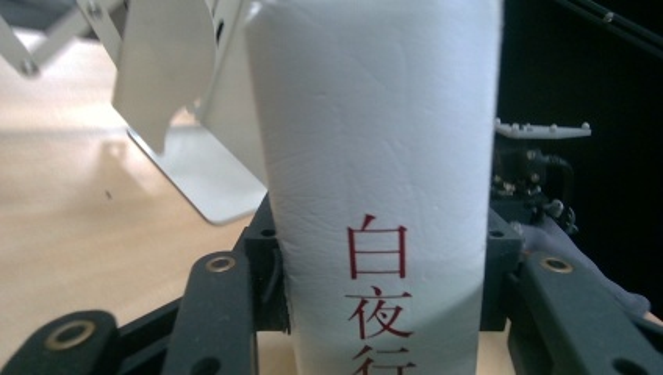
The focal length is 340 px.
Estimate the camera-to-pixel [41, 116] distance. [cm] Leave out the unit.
27.3

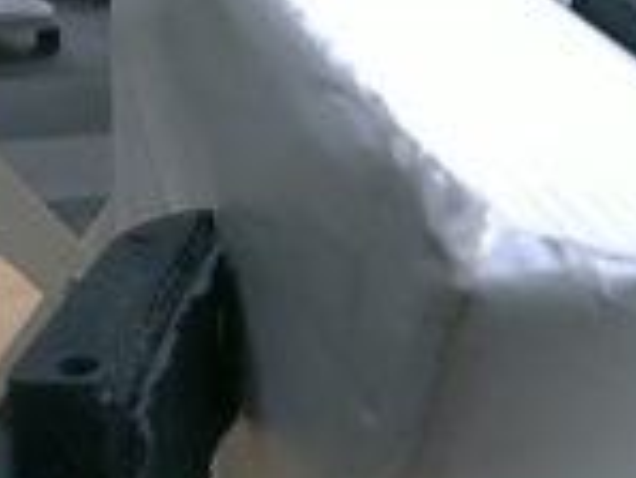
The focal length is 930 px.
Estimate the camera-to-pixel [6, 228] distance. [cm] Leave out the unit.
20.0

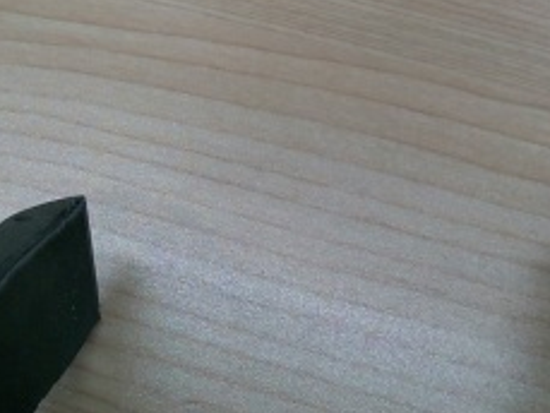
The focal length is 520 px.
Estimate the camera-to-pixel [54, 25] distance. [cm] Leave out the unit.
12.9

